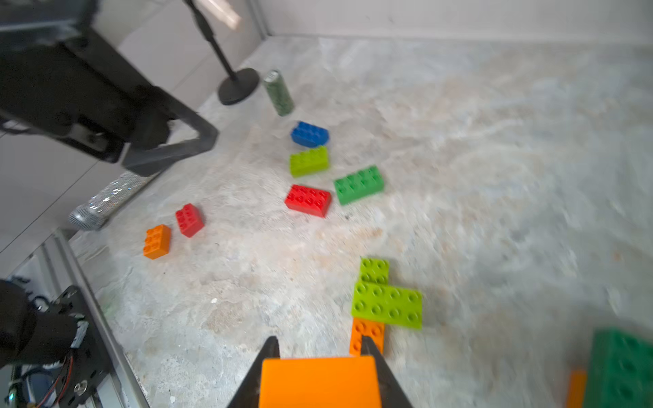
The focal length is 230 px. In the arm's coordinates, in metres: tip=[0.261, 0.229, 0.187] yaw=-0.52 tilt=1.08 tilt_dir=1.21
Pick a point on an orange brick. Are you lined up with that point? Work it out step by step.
Orange brick: pixel (319, 384)
Where the gripper would land if lowered straight down: (367, 367)
Offset right in the picture ≈ 0.008 m (as if seen from straight overhead; perspective puts the point's pixel left of the landing spot)
Offset up in the picture ≈ -0.013 m
Picture right, in the arm's axes = (cos(yaw), sin(yaw)) = (cos(-0.52), sin(-0.52)) = (0.868, -0.497)
Picture up, in the arm's axes = (-sin(yaw), cos(yaw)) = (0.497, 0.868)
Move = offset right × picture right + offset up × picture up = 0.008 × (0.868, -0.497) + (-0.013) × (0.497, 0.868) = (0.000, -0.015) m
New position = tip + move = (0.261, 0.229) + (0.000, -0.015) = (0.261, 0.214) m
Distance to move = √(0.000² + (-0.015)²) = 0.015 m
Lined up (within 0.02 m)? 0.015 < 0.02, so yes
